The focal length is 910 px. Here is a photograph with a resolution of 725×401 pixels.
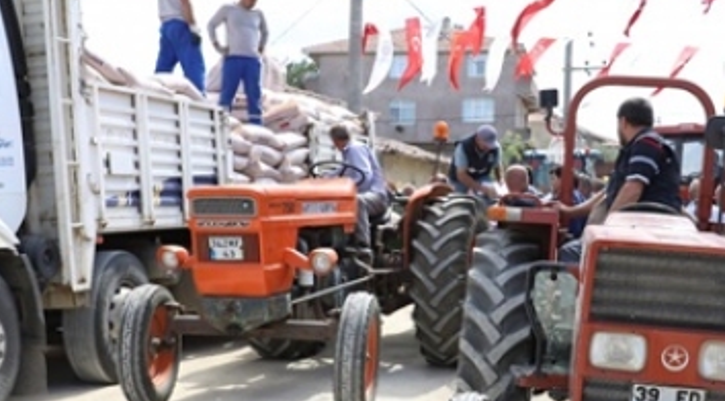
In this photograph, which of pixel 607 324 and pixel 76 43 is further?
pixel 76 43

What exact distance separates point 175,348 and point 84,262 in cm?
88

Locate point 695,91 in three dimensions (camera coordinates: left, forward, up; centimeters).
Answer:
(-179, 483, 59)

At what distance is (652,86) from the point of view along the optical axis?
4817 mm

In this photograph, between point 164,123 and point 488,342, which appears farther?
point 164,123

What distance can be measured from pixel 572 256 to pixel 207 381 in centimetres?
341

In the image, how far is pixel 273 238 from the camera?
6.01 meters

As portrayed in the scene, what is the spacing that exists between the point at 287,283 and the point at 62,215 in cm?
157

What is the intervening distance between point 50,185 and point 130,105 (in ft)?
3.32

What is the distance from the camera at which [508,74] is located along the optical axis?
41.4 m

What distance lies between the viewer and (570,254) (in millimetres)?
4539

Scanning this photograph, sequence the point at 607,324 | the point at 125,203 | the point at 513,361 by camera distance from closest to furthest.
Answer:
the point at 607,324 < the point at 513,361 < the point at 125,203

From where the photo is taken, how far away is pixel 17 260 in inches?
233

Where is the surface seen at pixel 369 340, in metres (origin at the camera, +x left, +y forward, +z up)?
(-0.05, 5.65, -0.88)

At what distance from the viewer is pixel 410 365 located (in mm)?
7380

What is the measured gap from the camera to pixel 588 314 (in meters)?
3.06

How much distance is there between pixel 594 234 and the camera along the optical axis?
315 centimetres

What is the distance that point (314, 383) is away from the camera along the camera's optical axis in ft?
22.1

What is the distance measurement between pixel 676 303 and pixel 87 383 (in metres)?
5.05

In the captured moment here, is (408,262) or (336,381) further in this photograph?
(408,262)

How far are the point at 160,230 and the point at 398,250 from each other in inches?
82.3

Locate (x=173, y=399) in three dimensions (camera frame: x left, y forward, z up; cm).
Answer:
(131, 626, -138)

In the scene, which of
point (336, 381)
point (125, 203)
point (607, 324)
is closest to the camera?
point (607, 324)
